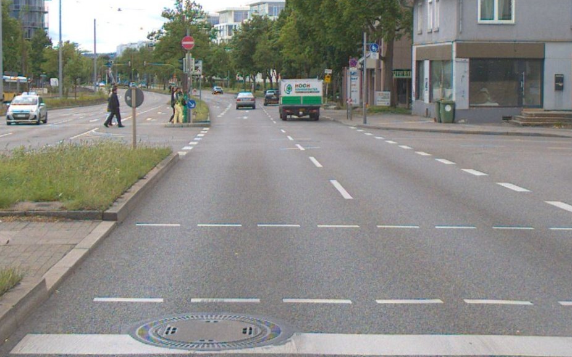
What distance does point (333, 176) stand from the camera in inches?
723

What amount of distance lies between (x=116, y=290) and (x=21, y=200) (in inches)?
196

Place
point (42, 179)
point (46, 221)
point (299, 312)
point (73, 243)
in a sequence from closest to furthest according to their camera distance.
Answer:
1. point (299, 312)
2. point (73, 243)
3. point (46, 221)
4. point (42, 179)

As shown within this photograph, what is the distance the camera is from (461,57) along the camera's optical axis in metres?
45.3

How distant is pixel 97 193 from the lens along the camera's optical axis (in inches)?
483

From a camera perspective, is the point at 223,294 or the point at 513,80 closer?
the point at 223,294

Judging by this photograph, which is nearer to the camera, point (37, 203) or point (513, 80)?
point (37, 203)

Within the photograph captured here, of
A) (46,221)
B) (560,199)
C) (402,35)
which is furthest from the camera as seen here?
(402,35)

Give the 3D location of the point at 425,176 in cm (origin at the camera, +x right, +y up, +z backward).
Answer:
(260, 4, -1871)

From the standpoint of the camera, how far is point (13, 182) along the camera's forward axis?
13374mm

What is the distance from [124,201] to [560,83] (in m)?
36.3

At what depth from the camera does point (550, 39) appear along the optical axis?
149 ft

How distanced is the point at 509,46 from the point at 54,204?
36.3 m

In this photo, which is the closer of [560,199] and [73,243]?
[73,243]

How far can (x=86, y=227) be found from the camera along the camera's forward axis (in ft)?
35.7

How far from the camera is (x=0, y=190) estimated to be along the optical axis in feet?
40.6

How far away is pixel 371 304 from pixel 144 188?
7164 millimetres

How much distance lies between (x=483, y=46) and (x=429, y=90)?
688cm

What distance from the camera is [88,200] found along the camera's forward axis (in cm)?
1172

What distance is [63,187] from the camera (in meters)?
12.7

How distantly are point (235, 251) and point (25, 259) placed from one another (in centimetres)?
203

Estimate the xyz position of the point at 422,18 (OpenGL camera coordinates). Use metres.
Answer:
(7.37, 8.24, -53.38)

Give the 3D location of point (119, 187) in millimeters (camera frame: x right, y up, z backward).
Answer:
(-2191, -110, -13141)
